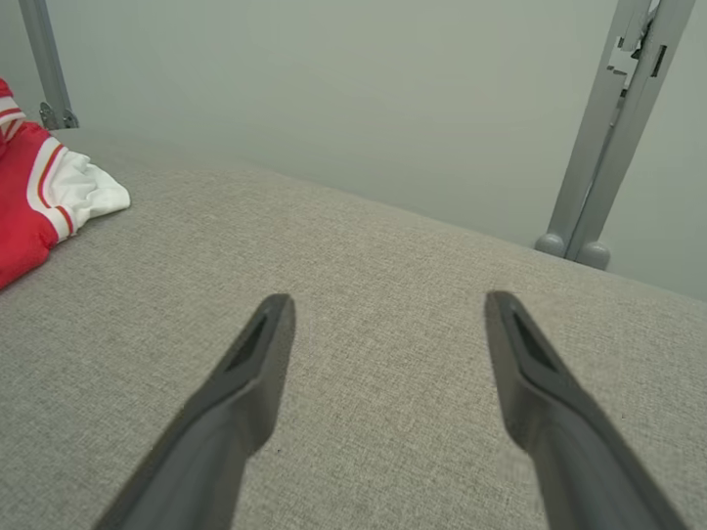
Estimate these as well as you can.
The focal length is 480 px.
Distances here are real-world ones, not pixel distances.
1. how far apart the point at column 115, row 187 and the point at column 121, row 288
A rough figure will do.
Approximately 12 cm
2. How far from the point at column 315, row 348 is the point at column 184, row 53? A rough figure will do.
Approximately 63 cm
3. How far apart are the point at column 353, row 484 and the point at column 608, row 80 in real space, point to point? A rough figure will do.
Approximately 51 cm
4. Please determine whether the point at column 380, row 490 is closer to the camera than the point at column 121, row 288. True or false?
True
5. The point at column 315, row 348 — depth? A rough figure will do.
Approximately 25 cm
6. i need the depth for the point at column 353, row 484
A rough figure will do.
Approximately 19 cm
